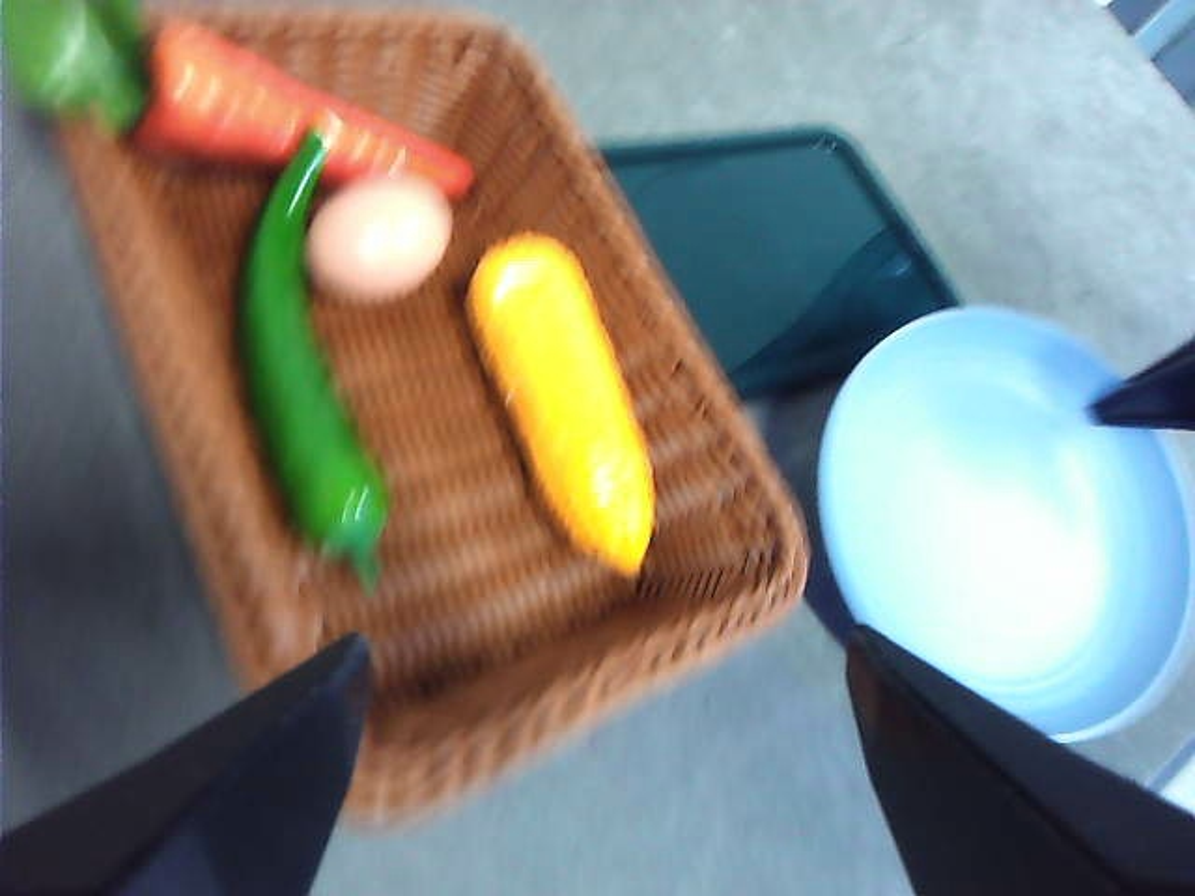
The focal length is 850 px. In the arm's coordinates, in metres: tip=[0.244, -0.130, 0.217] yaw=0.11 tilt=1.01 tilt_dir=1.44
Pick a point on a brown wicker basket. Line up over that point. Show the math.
Brown wicker basket: pixel (467, 654)
Spot straight below the gripper: (410, 869)
Gap right in the image ≈ 0.009 m
Gap up in the image ≈ 0.067 m
Image right, in the arm's axes = (cos(yaw), sin(yaw)) = (cos(0.11), sin(0.11)) = (0.994, 0.110)
Image up, in the arm's axes = (-sin(yaw), cos(yaw)) = (-0.110, 0.994)
Move = gap right × image right + gap up × image up = 0.009 × (0.994, 0.110) + 0.067 × (-0.110, 0.994) = (0.002, 0.068) m
New position = tip + move = (0.244, -0.130) + (0.002, 0.068) = (0.246, -0.062) m
Length of the move = √(0.002² + 0.068²) = 0.068 m
Lined up already (within 0.02 m)? 0.068 ≥ 0.02, so no
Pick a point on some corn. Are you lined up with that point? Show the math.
Corn: pixel (559, 432)
Spot straight below the gripper: (410, 869)
Gap right in the image ≈ 0.029 m
Gap up in the image ≈ 0.141 m
Image right, in the arm's axes = (cos(yaw), sin(yaw)) = (cos(0.11), sin(0.11)) = (0.994, 0.110)
Image up, in the arm's axes = (-sin(yaw), cos(yaw)) = (-0.110, 0.994)
Move = gap right × image right + gap up × image up = 0.029 × (0.994, 0.110) + 0.141 × (-0.110, 0.994) = (0.013, 0.143) m
New position = tip + move = (0.244, -0.130) + (0.013, 0.143) = (0.257, 0.013) m
Length of the move = √(0.013² + 0.143²) = 0.144 m
Lined up (within 0.02 m)? 0.144 ≥ 0.02, so no
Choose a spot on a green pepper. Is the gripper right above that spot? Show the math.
Green pepper: pixel (301, 392)
Spot straight below the gripper: (410, 869)
Gap right in the image ≈ -0.062 m
Gap up in the image ≈ 0.137 m
Image right, in the arm's axes = (cos(yaw), sin(yaw)) = (cos(0.11), sin(0.11)) = (0.994, 0.110)
Image up, in the arm's axes = (-sin(yaw), cos(yaw)) = (-0.110, 0.994)
Move = gap right × image right + gap up × image up = -0.062 × (0.994, 0.110) + 0.137 × (-0.110, 0.994) = (-0.077, 0.129) m
New position = tip + move = (0.244, -0.130) + (-0.077, 0.129) = (0.167, -0.001) m
Length of the move = √((-0.077)² + 0.129²) = 0.150 m
Lined up (within 0.02 m)? 0.150 ≥ 0.02, so no
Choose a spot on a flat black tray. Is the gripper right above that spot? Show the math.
Flat black tray: pixel (766, 245)
Spot straight below the gripper: (410, 869)
Gap right in the image ≈ 0.159 m
Gap up in the image ≈ 0.331 m
Image right, in the arm's axes = (cos(yaw), sin(yaw)) = (cos(0.11), sin(0.11)) = (0.994, 0.110)
Image up, in the arm's axes = (-sin(yaw), cos(yaw)) = (-0.110, 0.994)
Move = gap right × image right + gap up × image up = 0.159 × (0.994, 0.110) + 0.331 × (-0.110, 0.994) = (0.122, 0.347) m
New position = tip + move = (0.244, -0.130) + (0.122, 0.347) = (0.366, 0.217) m
Length of the move = √(0.122² + 0.347²) = 0.368 m
Lined up (within 0.02 m)? 0.368 ≥ 0.02, so no
